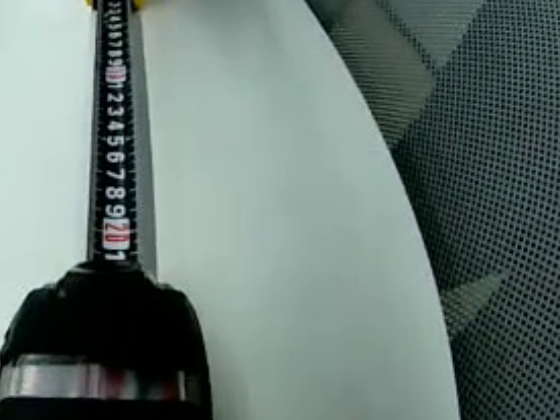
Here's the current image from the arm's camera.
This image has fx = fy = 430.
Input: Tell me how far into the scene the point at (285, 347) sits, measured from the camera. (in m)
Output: 0.164 metres
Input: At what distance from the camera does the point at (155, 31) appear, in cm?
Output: 26.0 centimetres
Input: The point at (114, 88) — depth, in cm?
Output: 21.6 centimetres
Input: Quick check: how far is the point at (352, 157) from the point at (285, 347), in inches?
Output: 4.3 inches
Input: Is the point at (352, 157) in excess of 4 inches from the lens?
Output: yep
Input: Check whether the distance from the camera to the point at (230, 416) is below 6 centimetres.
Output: nope
